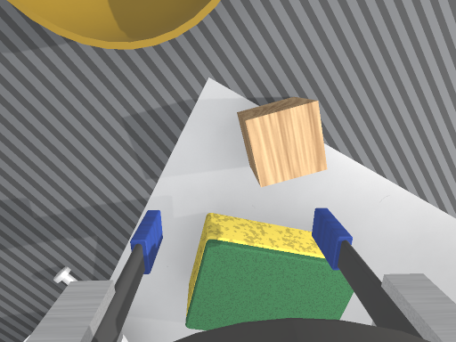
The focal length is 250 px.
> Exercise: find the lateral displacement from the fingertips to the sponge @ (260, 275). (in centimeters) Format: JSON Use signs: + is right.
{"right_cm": 1.5}
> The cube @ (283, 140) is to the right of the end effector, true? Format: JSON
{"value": true}
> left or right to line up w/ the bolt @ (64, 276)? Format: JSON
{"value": "left"}
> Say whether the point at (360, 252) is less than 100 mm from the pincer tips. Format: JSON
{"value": false}
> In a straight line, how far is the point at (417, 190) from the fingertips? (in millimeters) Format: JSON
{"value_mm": 149}
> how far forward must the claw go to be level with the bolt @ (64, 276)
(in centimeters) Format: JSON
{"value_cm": 3.2}
